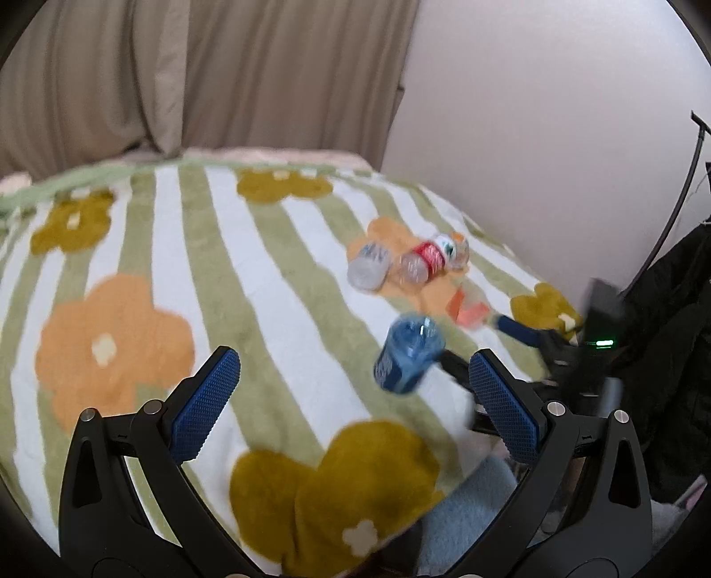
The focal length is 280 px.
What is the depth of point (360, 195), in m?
0.69
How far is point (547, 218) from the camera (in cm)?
66.2
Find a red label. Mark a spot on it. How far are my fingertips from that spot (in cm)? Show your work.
Where the fingertips would meet: at (354, 358), depth ≈ 13.1 cm
Red label: at (425, 249), depth ≈ 48.4 cm
Forward = object depth - fingertip depth = 48.4 - 13.1 = 35.3 cm
Right of the fingertips ≈ 12.9 cm
Down from the fingertips ≈ -10.2 cm
Total distance = √(forward² + right² + down²) = √(35.3² + 12.9² + (-10.2)²) = 38.9 cm
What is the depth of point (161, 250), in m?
0.44
